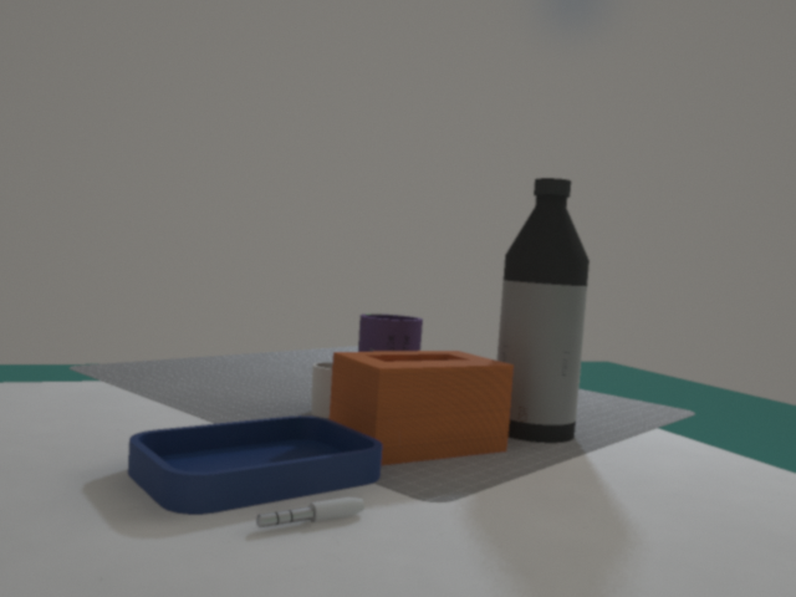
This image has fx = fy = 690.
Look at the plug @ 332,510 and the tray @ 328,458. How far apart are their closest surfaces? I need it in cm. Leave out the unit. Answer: 3
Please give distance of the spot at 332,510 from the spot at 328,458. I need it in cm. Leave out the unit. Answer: 5
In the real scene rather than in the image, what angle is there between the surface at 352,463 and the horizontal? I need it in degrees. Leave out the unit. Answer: 90
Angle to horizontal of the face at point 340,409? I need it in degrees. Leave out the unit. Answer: 90
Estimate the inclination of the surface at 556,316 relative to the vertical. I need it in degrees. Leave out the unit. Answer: 0
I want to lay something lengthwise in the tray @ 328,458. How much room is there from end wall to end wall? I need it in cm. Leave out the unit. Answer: 13
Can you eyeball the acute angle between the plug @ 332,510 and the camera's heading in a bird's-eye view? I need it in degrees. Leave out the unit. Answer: 57
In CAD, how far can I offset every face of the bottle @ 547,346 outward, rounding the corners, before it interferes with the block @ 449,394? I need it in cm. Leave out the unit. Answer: 3
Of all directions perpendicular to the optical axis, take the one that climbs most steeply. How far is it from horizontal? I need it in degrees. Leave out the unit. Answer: 87
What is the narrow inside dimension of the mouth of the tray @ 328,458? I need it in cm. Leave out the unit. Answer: 9
